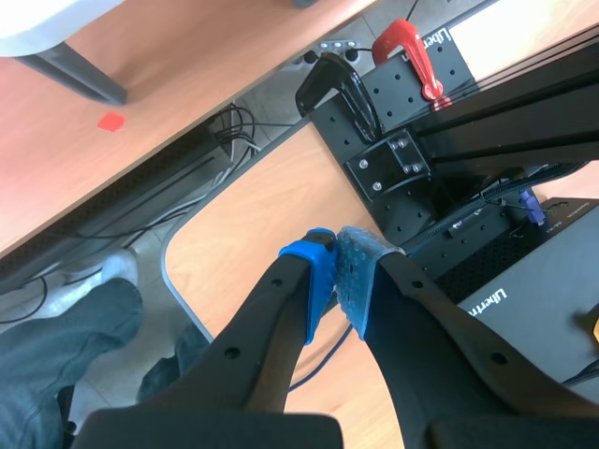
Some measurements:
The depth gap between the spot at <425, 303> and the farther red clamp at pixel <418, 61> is 12.7 inches.
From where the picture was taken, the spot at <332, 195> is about 16.9 inches away.
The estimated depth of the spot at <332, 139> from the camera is 16.3 inches.
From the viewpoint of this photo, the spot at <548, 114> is 8.2 inches away.
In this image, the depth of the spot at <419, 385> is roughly 3.3 inches.
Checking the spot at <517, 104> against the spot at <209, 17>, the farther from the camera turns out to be the spot at <209, 17>.
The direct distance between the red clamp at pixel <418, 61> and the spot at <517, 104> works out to 8.2 inches.
